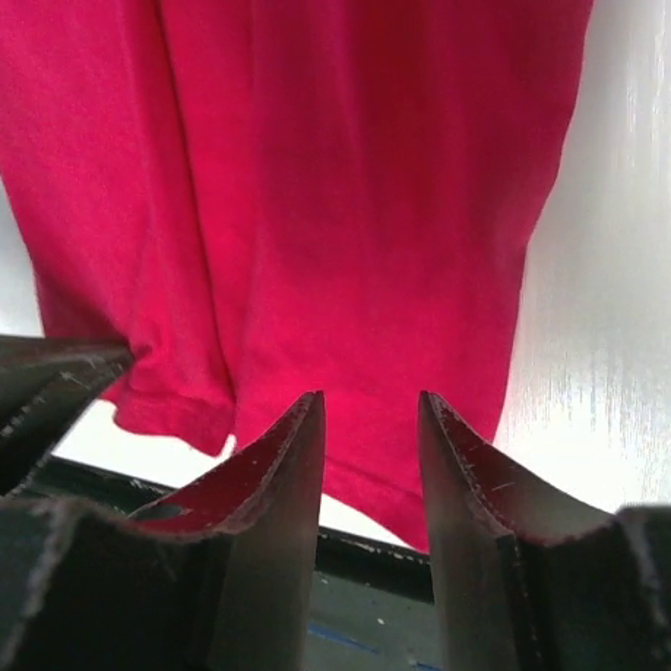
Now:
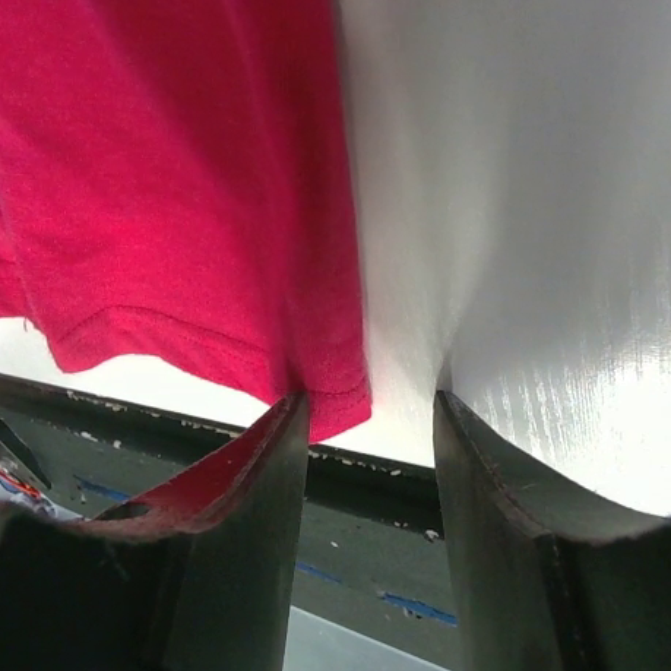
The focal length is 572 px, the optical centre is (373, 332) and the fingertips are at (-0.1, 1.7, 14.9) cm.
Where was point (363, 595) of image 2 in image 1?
[395, 664]
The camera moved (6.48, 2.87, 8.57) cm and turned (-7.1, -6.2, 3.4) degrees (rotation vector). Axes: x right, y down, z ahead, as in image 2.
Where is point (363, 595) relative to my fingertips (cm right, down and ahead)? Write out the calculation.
Same point in image 1: (395, 664)
Lens distortion: small
Without the rotation = (395, 664) rotated by (7.1, 6.2, -3.4) degrees = (471, 575)
Disparity in x = 471 − 363 = 108 px
Pixels from centre = 471 − 373 = 98 px
Depth = (focal length × move right − pixels from centre × move ahead) ÷ disparity = (572 × 6.48 − 98 × 8.57) ÷ 108 = (3706.56 − 839.86) ÷ 108 = 2866.7 ÷ 108 = 26.5 cm
Right of the camera ≈ -0.5 cm
Down from the camera ≈ 12.4 cm
From the fingertips = (right, down, depth) − fingertips = (-0.5, 12.4, 26.5) − (-0.1, 1.7, 14.9) = (-0.4, 10.7, 11.6) cm
Is that point where the fingertips would close? no
